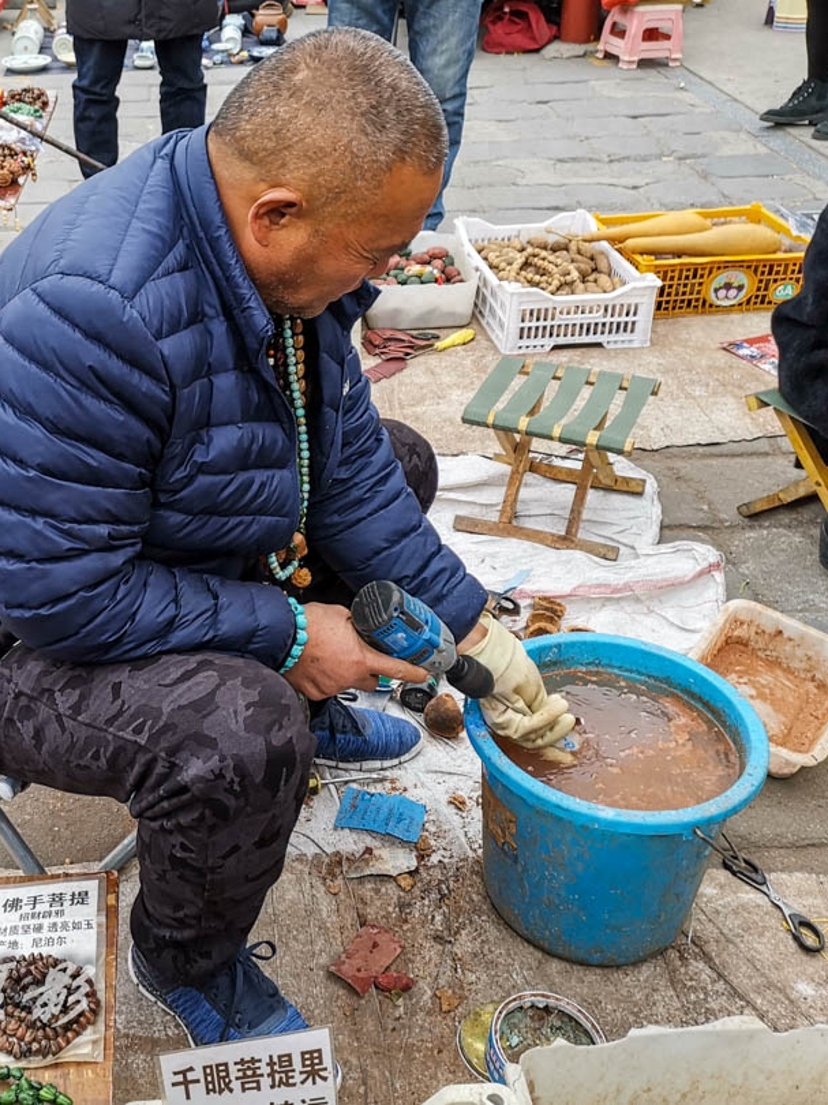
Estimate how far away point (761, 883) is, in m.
2.63
